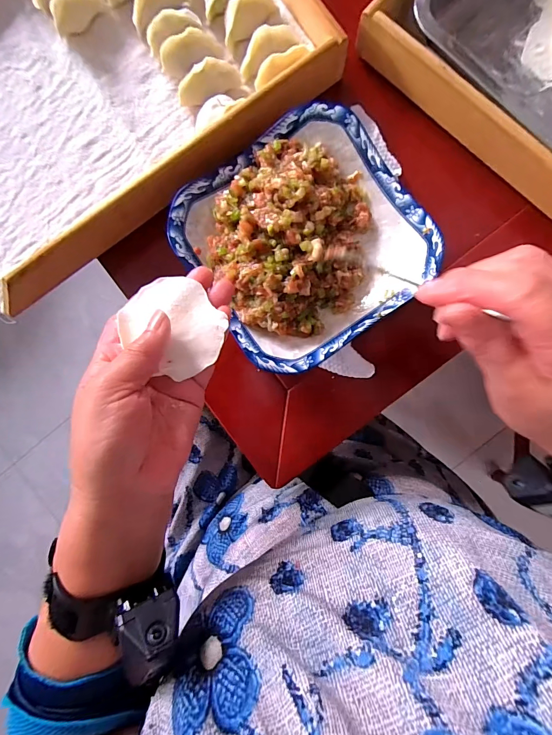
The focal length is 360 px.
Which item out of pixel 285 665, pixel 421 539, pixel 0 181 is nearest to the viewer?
pixel 285 665

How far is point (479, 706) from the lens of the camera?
159mm

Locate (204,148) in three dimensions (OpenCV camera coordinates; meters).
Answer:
(-0.061, -0.186, 0.304)

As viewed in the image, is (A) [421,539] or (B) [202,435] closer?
(A) [421,539]

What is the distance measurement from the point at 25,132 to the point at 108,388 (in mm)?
311

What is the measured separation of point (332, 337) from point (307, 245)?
3.03 inches

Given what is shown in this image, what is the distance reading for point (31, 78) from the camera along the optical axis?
343 mm

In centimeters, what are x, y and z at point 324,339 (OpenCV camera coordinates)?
(4.1, -2.3, 30.0)

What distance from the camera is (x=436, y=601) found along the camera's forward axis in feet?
0.636

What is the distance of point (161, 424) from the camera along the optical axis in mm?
224

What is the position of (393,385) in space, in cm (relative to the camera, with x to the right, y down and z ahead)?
(10.4, 1.6, 31.8)

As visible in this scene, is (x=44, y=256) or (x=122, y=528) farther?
(x=44, y=256)

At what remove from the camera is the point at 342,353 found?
315 millimetres

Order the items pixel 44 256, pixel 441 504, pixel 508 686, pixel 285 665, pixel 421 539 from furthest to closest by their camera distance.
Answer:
1. pixel 44 256
2. pixel 441 504
3. pixel 421 539
4. pixel 285 665
5. pixel 508 686

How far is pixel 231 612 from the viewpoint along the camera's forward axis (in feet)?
0.741

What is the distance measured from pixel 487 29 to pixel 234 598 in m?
0.514

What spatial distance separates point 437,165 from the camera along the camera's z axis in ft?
1.067

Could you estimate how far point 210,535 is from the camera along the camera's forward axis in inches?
15.73

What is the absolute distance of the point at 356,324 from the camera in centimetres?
29.8

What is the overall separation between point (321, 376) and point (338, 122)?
212mm

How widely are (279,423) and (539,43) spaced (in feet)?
1.328

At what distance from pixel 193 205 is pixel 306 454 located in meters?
0.239

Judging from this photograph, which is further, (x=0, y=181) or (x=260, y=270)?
(x=0, y=181)
